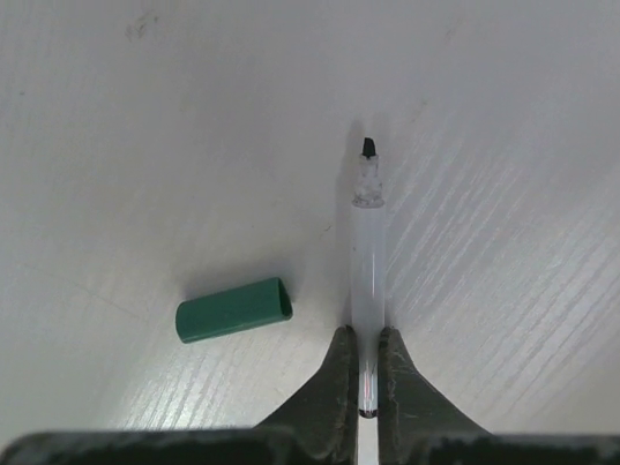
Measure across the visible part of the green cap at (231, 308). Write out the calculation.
True size ≈ 1.2 cm
Edge pixels: (227, 289), (237, 331)
Size in the image = √((237 - 227)² + (331 - 289)²) = 43 px
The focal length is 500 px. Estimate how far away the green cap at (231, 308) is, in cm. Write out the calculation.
Distance = focal length × true size / size in the image = 500 × 1.2 / 43 = 14.0 cm
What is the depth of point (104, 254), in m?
0.132
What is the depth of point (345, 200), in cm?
12.8
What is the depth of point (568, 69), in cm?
11.6
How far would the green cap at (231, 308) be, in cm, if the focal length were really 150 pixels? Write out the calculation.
Distance = focal length × true size / size in the image = 150 × 1.2 / 43 = 4.2 cm
